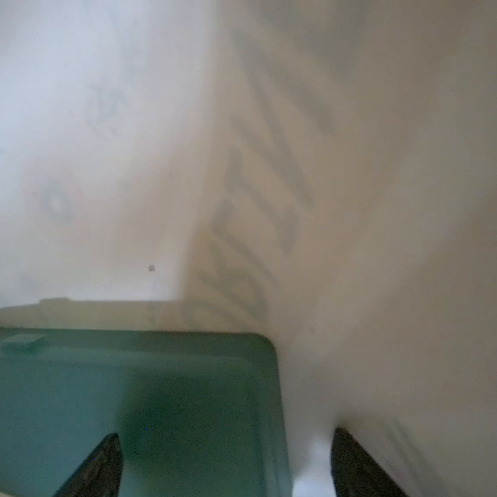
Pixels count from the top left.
1. Robot, how far are your fingertips from the teal pencil case at pixel [68, 394]? Reply in plain English.
Close to 0.052 m.
